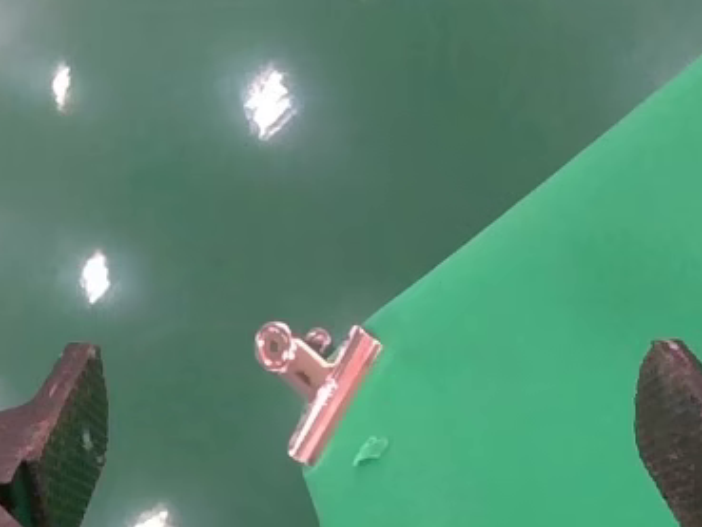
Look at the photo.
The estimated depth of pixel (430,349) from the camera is 39 cm.
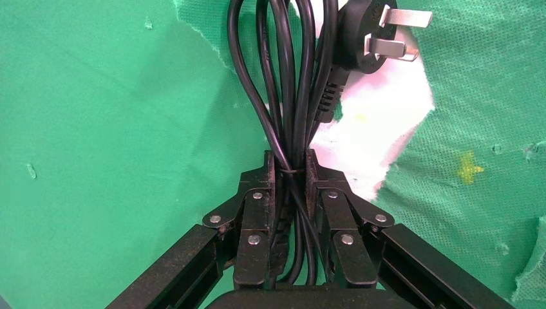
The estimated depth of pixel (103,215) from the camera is 25 cm.
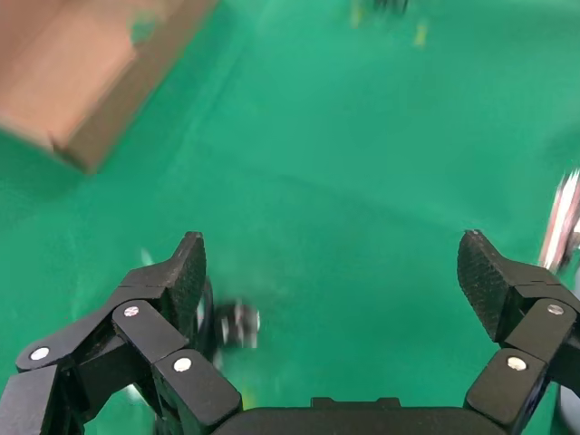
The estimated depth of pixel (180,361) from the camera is 9 cm.
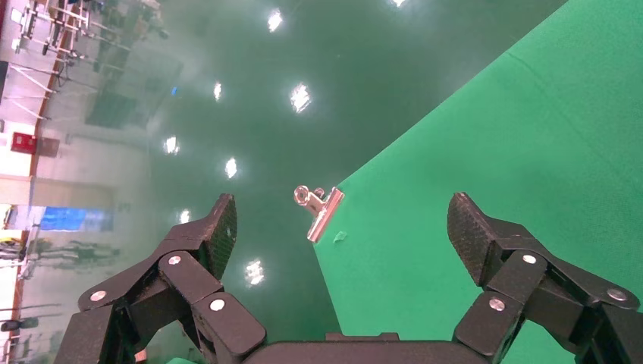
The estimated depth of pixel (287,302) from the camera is 46 cm.
